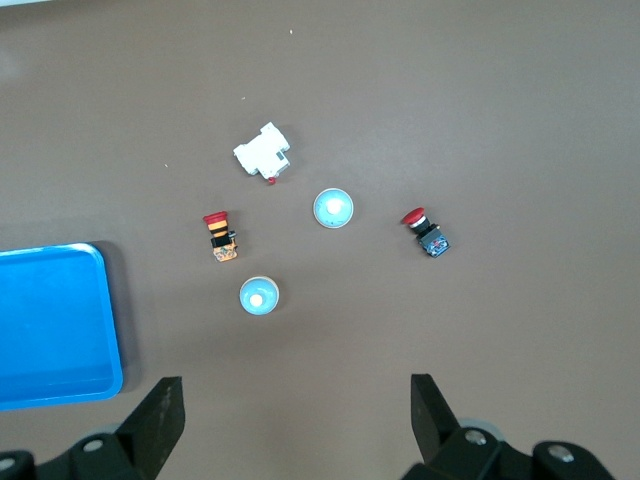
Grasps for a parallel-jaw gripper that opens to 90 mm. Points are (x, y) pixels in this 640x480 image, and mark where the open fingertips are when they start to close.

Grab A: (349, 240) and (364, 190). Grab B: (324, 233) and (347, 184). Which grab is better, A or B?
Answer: B

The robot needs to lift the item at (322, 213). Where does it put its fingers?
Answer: [[330, 233], [334, 182]]

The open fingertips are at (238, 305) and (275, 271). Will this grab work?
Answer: Yes

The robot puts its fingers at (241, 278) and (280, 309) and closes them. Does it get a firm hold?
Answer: Yes

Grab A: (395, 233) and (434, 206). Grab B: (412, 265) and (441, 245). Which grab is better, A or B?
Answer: A

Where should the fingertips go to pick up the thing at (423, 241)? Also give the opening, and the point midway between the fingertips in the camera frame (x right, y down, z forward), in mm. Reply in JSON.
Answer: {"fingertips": [[410, 242], [439, 222]], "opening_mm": 57, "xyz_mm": [166, -15, 626]}

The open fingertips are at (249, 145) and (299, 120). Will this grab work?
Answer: No

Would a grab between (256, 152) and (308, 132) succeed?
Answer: No

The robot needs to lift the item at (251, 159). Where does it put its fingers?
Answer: [[251, 178], [287, 134]]

